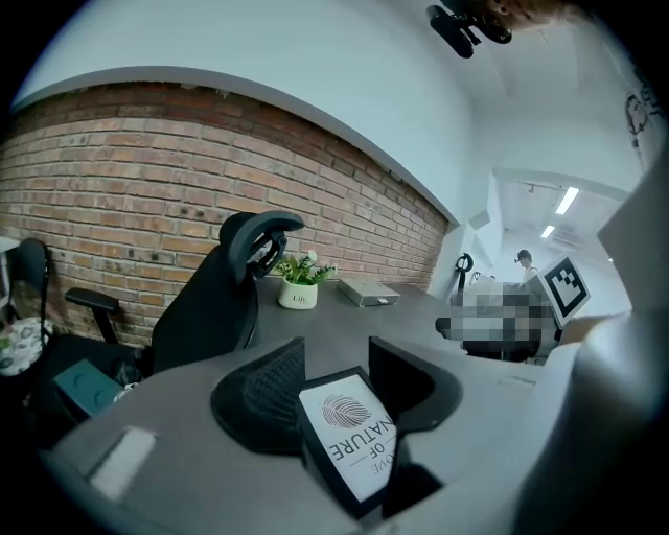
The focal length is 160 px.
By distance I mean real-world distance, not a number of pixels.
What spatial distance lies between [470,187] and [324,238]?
5.322ft

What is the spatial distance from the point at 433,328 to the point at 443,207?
96.6cm

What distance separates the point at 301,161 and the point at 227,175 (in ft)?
0.951

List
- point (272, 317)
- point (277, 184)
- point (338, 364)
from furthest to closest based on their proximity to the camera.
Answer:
point (277, 184) → point (272, 317) → point (338, 364)

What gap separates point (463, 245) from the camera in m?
1.347

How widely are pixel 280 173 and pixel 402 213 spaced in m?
0.783

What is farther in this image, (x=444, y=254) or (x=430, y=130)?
(x=444, y=254)

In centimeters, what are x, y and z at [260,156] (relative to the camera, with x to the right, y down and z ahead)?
(-28.4, -40.3, 48.3)

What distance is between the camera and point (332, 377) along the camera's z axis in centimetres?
24.3

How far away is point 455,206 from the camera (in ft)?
3.668

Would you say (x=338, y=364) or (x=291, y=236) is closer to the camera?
(x=338, y=364)

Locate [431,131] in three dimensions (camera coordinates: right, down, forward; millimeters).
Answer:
(573, -824, 710)

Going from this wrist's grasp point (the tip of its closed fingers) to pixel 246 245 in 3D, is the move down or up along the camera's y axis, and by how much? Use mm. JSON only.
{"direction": "up", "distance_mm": 81}

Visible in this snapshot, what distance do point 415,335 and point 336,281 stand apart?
1.547 ft

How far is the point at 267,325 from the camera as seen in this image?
346 mm

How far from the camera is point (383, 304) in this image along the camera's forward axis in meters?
0.667

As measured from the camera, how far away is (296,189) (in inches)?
23.41

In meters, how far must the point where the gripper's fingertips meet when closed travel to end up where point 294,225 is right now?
0.226

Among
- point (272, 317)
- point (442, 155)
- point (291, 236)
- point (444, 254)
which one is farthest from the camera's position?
point (444, 254)

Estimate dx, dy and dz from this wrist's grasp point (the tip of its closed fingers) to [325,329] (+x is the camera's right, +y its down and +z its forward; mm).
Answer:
(-40, 117, 289)

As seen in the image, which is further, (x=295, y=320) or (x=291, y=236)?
(x=291, y=236)

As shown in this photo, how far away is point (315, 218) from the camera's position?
67.8 cm

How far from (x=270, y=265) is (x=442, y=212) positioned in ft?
4.561

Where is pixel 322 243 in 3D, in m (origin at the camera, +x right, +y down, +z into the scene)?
(-0.072, -0.100, 0.736)

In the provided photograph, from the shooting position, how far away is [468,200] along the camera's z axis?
1.250 meters

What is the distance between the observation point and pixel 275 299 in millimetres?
480

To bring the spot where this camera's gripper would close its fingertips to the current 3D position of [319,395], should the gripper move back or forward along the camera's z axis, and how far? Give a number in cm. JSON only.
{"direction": "forward", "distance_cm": 9.3}
